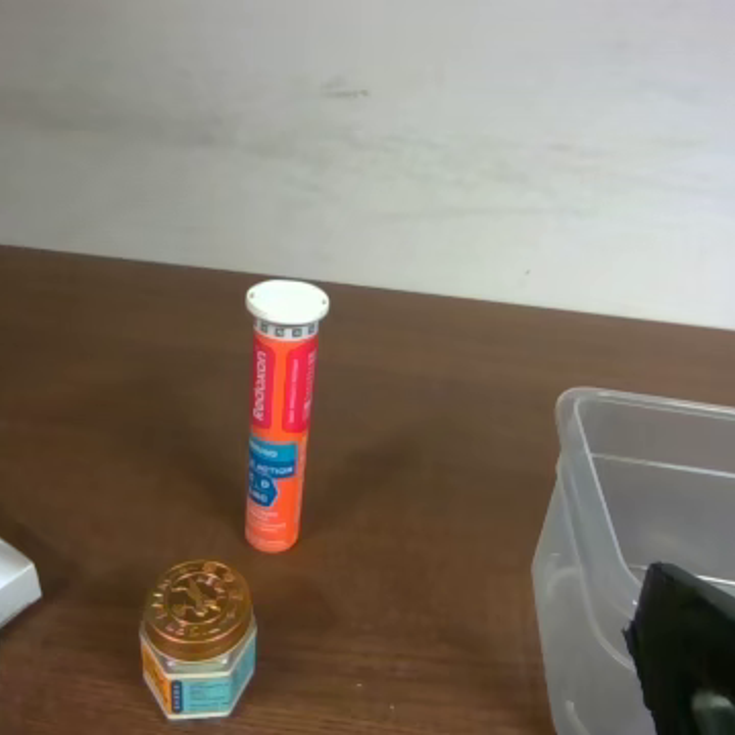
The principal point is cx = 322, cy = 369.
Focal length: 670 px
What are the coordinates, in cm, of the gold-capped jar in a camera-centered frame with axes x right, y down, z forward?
(-4.4, 8.9, 23.8)
